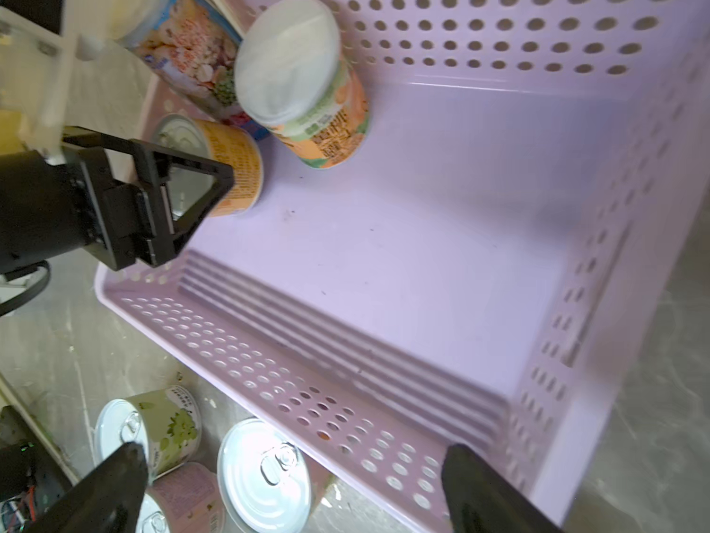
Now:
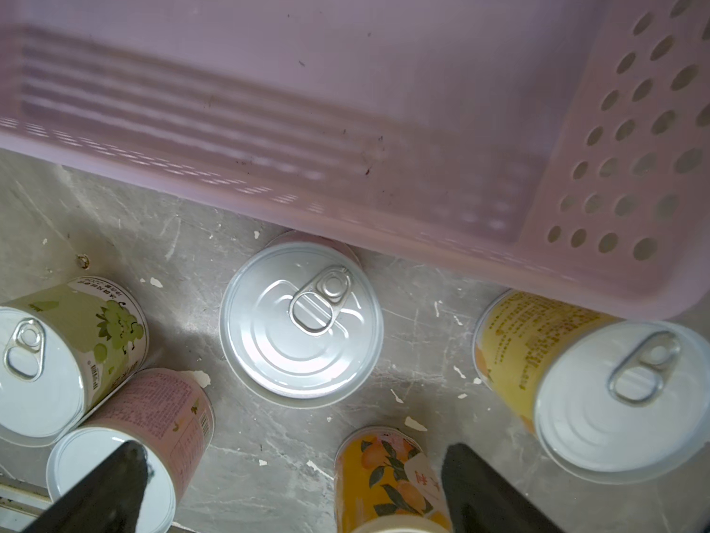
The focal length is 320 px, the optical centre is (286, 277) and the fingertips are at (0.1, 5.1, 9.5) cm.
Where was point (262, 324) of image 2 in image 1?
[244, 464]
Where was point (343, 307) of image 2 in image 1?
[289, 475]
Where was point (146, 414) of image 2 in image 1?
[176, 497]
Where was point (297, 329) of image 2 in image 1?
[261, 478]
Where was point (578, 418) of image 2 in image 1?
out of view
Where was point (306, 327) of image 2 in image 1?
[266, 479]
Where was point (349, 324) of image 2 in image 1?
[291, 490]
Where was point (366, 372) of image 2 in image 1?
[296, 532]
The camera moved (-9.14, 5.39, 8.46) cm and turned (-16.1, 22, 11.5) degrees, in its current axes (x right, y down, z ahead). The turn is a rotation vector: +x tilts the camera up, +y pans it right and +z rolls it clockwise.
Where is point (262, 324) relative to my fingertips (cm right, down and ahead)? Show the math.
Same point in image 1: (244, 464)
Lens distortion: small
Corrected for the turn = (244, 464) rotated by (16.1, -22, -11.5) degrees = (151, 387)
Shift in x = 151 - 262 = -111 px
Pixels from centre = 151 - 286 = -135 px
Depth = (focal length · move right - pixels from centre · move ahead) / shift = (320 · (-9.14) - (-135) · 8.46) / (-111) = (-2924.8 - (-1142.1)) / (-111) = -1782.7 / (-111) = 16.1 cm
Right of the camera ≈ -1.2 cm
Down from the camera ≈ 2.2 cm
From the fingertips = (right, down, depth) - fingertips = (-1.2, 2.2, 16.1) - (0.1, 5.1, 9.5) = (-1.3, -2.9, 6.6) cm
Is that point where the fingertips would close? no
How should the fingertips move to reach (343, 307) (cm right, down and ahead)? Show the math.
Same point in image 1: (289, 475)
Lens distortion: small
Corrected for the turn = (289, 475) rotated by (16.1, -22, -11.5) degrees = (197, 380)
Shift in x = 197 - 343 = -146 px
Pixels from centre = 197 - 286 = -89 px
Depth = (focal length · move right - pixels from centre · move ahead) / shift = (320 · (-9.14) - (-89) · 8.46) / (-146) = (-2924.8 - (-752.94)) / (-146) = -2171.86 / (-146) = 14.9 cm
Right of the camera = (x - centre x) · depth / focal length = (343 - 286) · 14.9 / 320 = 2.7 cm
Down from the camera = (y - centre y) · depth / focal length = (307 - 277) · 14.9 / 320 = 1.4 cm
From the fingertips = (right, down, depth) - fingertips = (2.7, 1.4, 14.9) - (0.1, 5.1, 9.5) = (2.6, -3.7, 5.4) cm
Is that point where the fingertips would close? no
